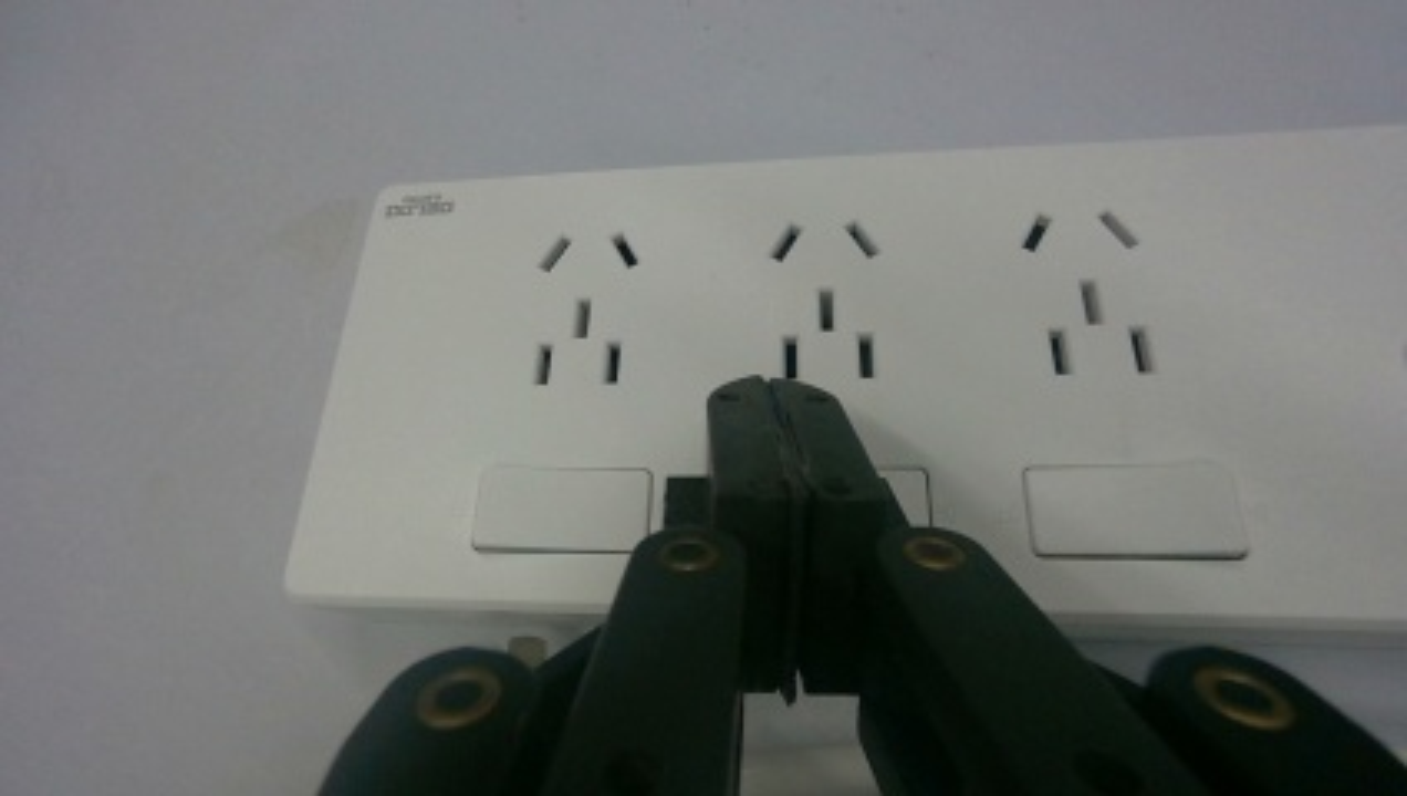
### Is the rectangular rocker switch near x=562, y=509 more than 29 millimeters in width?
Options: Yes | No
No

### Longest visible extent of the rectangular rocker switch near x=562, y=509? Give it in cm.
2.9 centimeters

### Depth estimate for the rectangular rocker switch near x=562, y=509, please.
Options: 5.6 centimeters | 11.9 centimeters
11.9 centimeters

